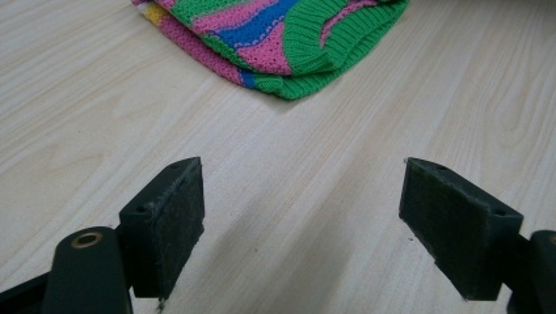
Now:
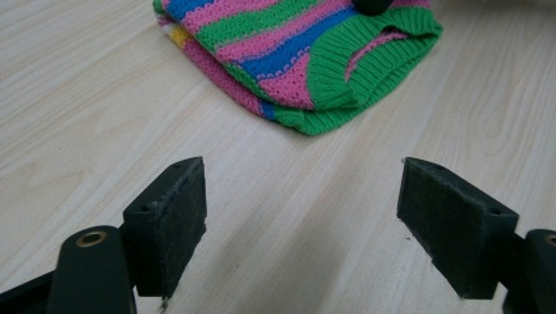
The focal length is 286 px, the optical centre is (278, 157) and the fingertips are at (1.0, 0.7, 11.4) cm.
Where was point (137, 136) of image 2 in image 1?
[154, 121]
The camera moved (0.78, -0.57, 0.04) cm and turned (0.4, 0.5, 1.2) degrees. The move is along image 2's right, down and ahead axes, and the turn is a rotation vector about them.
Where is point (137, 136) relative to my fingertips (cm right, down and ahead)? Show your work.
Same point in image 1: (154, 121)
Lens distortion: small, but the shift is too small to rely on once the turn is undone
Estimated depth ~ 14.9 cm
Right of the camera = (x - centre x) * depth / focal length = (137 - 278) * 14.9 / 286 = -7.3 cm
Down from the camera = (y - centre y) * depth / focal length = (136 - 157) * 14.9 / 286 = -1.1 cm
From the fingertips = (right, down, depth) - fingertips = (-7.3, -1.1, 14.9) - (1.0, 0.7, 11.4) = (-8.3, -1.8, 3.5) cm
If I closed now, would that point be between the fingertips? no
